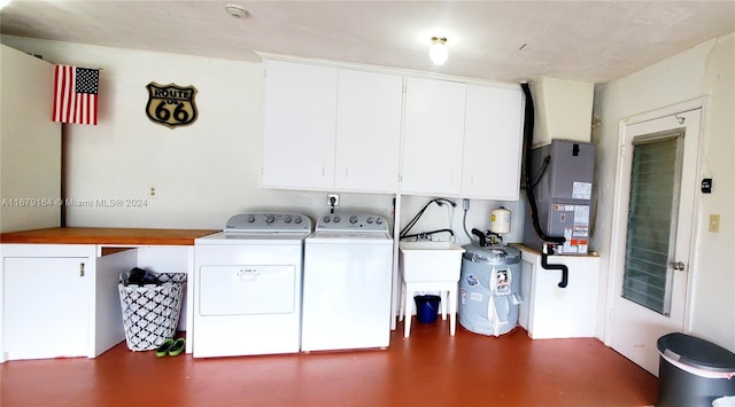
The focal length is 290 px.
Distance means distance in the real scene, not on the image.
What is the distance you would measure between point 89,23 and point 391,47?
2.25 m

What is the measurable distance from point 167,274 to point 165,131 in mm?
1319

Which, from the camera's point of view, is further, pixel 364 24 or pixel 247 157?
pixel 247 157

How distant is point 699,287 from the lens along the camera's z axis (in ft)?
6.40

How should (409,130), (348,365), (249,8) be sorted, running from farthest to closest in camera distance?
1. (409,130)
2. (348,365)
3. (249,8)

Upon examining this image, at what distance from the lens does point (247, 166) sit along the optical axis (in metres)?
2.78

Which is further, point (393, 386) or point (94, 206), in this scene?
point (94, 206)

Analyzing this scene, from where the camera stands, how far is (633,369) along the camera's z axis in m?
2.28

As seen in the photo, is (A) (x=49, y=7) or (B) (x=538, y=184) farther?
(B) (x=538, y=184)

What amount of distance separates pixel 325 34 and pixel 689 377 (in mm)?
3099

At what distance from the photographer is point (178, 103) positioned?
2.66 meters

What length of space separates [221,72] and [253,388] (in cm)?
265

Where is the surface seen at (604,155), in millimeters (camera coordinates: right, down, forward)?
(2264, -460, 2748)

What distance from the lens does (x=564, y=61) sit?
234cm

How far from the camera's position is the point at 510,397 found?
75.3 inches

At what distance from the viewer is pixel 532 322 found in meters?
2.72

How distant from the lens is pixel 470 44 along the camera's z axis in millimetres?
2119

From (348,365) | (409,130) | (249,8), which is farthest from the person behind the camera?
(409,130)

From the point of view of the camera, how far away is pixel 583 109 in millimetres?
2740

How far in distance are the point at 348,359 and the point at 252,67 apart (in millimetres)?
2738

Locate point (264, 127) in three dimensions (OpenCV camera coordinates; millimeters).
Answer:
(-875, -645, 2451)

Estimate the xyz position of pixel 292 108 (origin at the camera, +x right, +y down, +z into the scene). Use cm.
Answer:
(-65, -82, 248)

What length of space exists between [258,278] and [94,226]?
1733 millimetres
